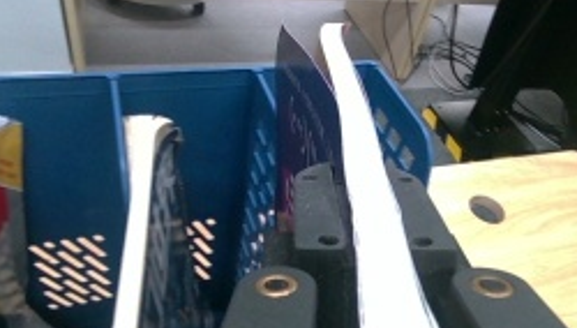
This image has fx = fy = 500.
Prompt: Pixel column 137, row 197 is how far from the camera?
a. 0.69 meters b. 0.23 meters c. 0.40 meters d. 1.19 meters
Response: b.

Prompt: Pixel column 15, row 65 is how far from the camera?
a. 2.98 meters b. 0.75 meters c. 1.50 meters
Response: c.

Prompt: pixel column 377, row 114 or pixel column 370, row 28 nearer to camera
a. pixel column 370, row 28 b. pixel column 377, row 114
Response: b.

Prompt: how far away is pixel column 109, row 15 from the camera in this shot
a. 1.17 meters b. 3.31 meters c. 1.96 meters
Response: c.

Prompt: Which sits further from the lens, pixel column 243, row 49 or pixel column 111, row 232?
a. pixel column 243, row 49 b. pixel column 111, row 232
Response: a.

